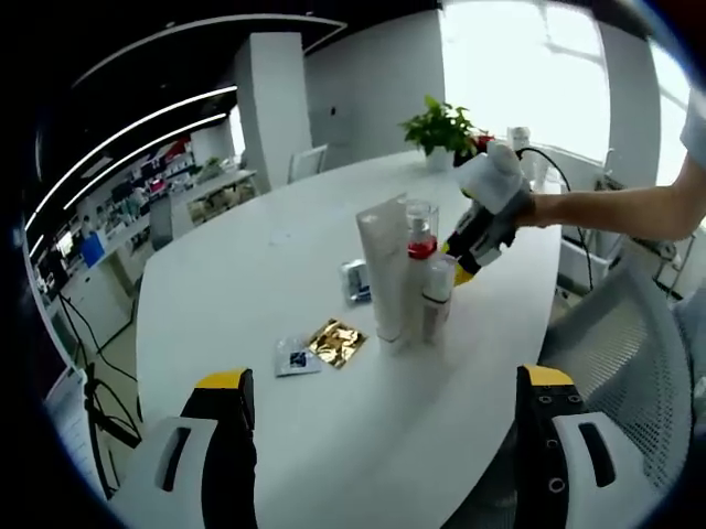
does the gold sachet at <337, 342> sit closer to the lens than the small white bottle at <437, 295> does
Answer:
No
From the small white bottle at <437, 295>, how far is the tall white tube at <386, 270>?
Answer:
66 mm
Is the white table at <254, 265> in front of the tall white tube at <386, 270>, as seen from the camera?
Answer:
No
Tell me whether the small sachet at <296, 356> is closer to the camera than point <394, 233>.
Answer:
No
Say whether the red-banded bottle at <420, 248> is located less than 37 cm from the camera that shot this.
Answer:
Yes
